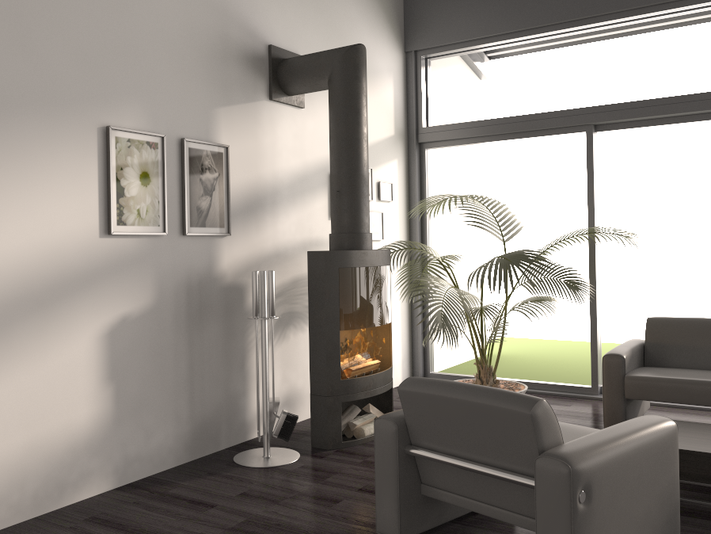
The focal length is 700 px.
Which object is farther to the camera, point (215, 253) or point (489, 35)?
point (489, 35)

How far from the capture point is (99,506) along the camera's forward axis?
3.48 metres

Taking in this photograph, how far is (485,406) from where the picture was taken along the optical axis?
2.59 meters

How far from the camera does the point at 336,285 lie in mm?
4392

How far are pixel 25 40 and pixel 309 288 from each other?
210 cm

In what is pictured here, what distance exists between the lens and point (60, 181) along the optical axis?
3.45 m

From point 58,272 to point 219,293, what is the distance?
115 cm

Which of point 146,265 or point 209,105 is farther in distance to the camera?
point 209,105

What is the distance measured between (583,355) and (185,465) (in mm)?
5231

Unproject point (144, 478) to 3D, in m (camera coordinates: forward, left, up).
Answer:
(3.89, 1.17, -1.17)

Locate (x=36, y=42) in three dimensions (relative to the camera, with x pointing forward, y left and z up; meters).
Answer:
(3.33, 1.54, 1.09)

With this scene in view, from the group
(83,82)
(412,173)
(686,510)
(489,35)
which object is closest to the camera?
(686,510)

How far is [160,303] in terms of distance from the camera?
4.00 m

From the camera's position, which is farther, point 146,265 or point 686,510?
point 146,265

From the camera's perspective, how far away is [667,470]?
9.16ft

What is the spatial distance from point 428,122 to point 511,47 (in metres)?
1.95

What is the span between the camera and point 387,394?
5.08 m

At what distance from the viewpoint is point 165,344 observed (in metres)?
4.03

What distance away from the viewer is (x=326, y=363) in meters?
4.37

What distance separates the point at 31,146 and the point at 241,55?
171 centimetres

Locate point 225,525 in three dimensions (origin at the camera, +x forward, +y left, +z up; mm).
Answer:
(3220, 594, -1176)

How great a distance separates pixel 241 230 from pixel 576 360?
4549 millimetres

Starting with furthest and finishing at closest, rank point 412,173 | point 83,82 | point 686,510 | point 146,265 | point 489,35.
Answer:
point 412,173 > point 489,35 > point 146,265 > point 83,82 > point 686,510
